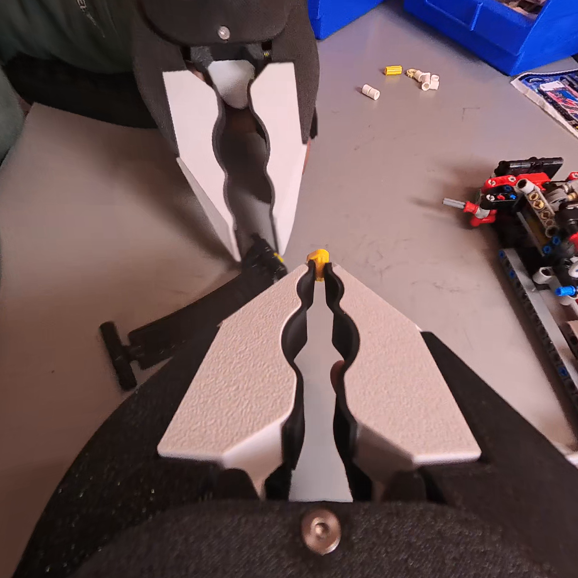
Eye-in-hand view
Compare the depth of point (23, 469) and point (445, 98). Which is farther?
point (445, 98)
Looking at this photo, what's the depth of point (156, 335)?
around 7.7 inches
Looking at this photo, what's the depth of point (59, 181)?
around 10.6 inches
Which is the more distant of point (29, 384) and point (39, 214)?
point (39, 214)
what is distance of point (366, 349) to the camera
around 3.4 inches
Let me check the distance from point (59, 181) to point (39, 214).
around 1.3 inches
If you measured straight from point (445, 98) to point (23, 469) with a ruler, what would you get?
around 16.3 inches
